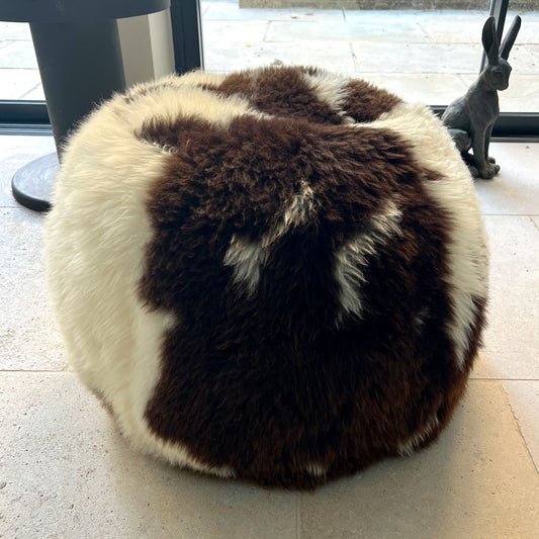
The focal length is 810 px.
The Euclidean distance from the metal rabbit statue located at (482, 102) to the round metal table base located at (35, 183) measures 1.0 m.
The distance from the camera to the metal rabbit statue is 1.8 m.
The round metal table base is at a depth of 1.8 m.
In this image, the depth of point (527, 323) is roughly 1.4 m.
